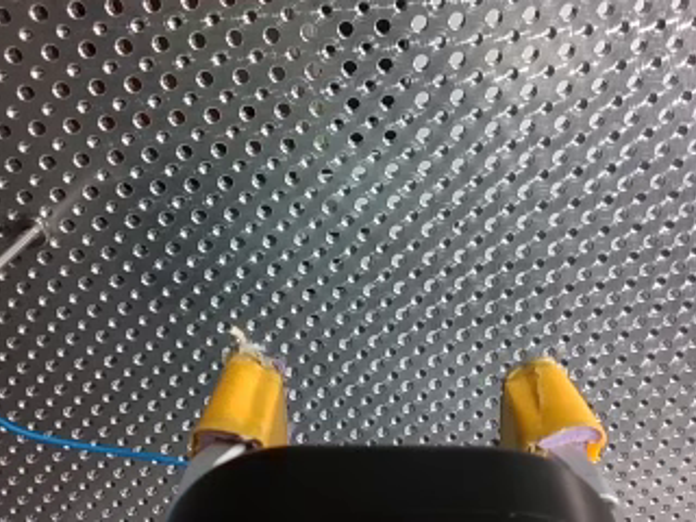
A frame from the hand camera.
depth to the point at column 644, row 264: 416 mm
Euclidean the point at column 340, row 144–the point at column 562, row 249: 156 mm
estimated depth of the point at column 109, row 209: 408 mm
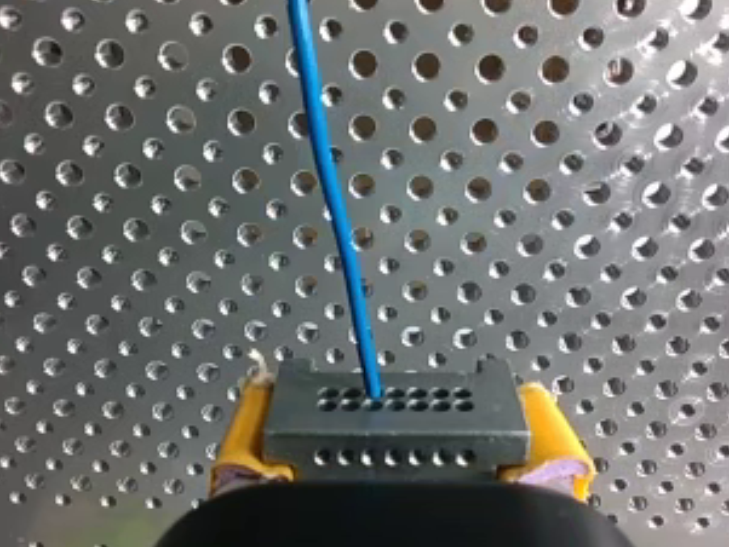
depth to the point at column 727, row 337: 271 mm
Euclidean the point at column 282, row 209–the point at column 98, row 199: 64 mm
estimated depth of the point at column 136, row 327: 282 mm
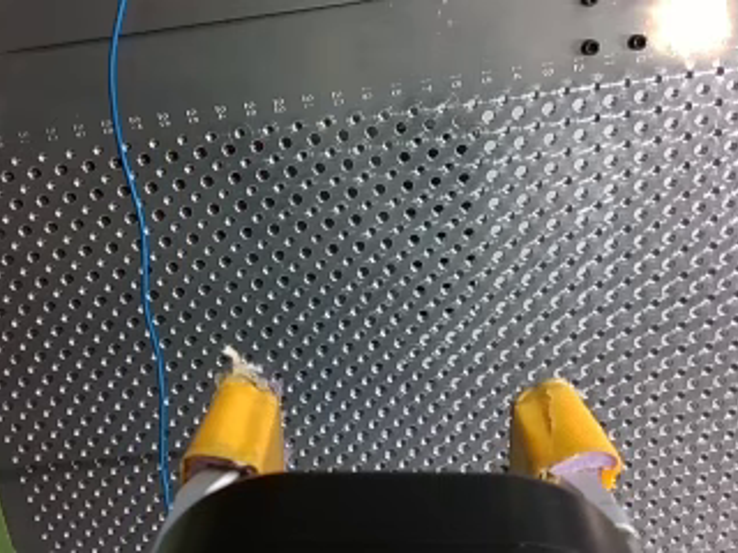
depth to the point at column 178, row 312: 531 mm
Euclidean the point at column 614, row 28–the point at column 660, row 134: 77 mm
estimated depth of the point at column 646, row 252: 496 mm
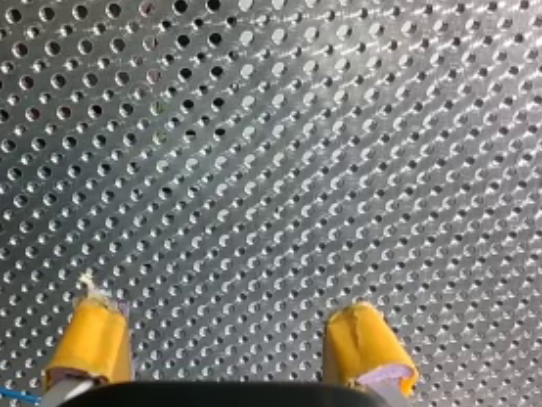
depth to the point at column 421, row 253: 450 mm
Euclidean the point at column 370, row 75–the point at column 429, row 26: 44 mm
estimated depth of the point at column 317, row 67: 384 mm
